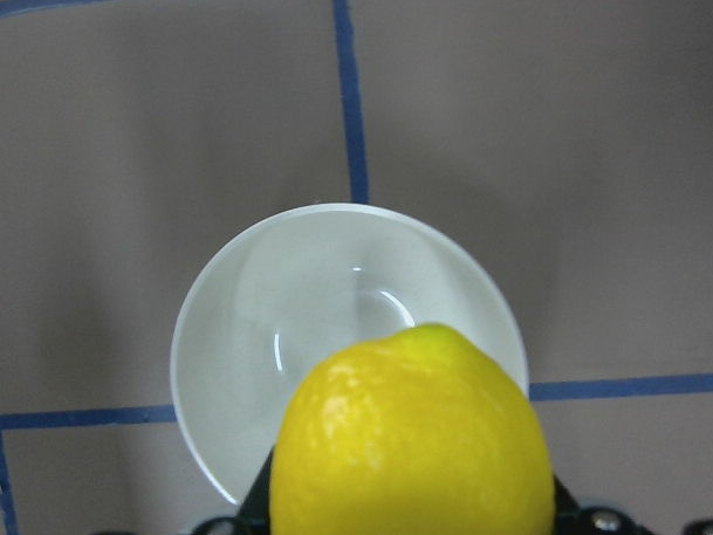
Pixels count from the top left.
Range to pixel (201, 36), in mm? 293
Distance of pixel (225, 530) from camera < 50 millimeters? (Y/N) N.
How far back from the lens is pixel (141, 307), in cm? 31.4
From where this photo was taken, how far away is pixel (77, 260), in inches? 12.4
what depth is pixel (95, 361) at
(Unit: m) 0.321
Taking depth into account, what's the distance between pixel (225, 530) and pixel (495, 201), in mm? 219
